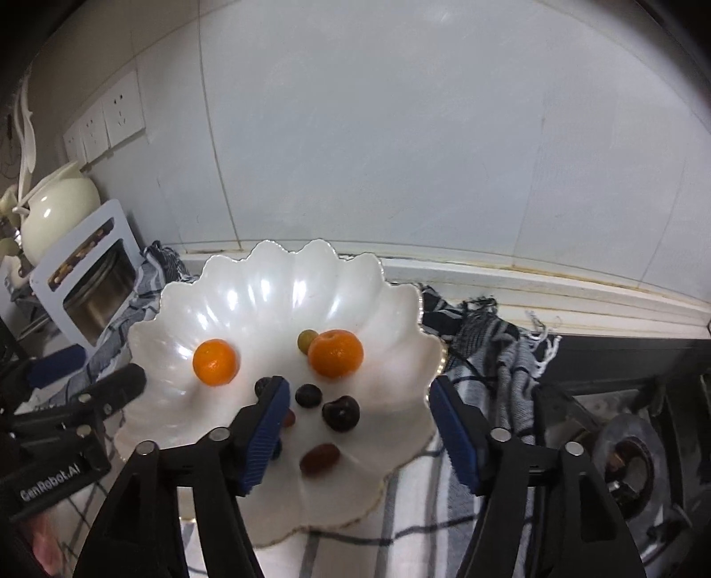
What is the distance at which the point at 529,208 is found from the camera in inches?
9.28

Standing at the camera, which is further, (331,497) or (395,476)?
(395,476)

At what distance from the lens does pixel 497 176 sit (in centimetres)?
22.1

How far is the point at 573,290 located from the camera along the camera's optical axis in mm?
274

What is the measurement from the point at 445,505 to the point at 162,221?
0.465 metres

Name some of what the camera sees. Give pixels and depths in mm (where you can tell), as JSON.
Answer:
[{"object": "gas burner", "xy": [631, 463]}, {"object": "small green fruit", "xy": [307, 340], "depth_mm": 249}, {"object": "reddish oval fruit", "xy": [320, 459], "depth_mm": 176}]

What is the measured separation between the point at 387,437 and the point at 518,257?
0.809 feet

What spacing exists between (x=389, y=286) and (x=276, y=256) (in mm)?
131

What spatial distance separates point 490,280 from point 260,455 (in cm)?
29.4

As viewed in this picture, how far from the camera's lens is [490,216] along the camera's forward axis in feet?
0.831

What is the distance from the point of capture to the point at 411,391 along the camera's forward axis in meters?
0.192

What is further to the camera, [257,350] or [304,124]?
[257,350]

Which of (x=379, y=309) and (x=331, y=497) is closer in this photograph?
(x=331, y=497)

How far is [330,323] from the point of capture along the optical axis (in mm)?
283

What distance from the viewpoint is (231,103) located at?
19.8 cm

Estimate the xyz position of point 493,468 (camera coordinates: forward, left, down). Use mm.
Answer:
(63, -39, 48)

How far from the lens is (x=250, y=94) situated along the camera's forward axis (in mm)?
191

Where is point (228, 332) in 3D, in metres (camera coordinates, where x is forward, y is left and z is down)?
(0.270, 0.142, 0.029)
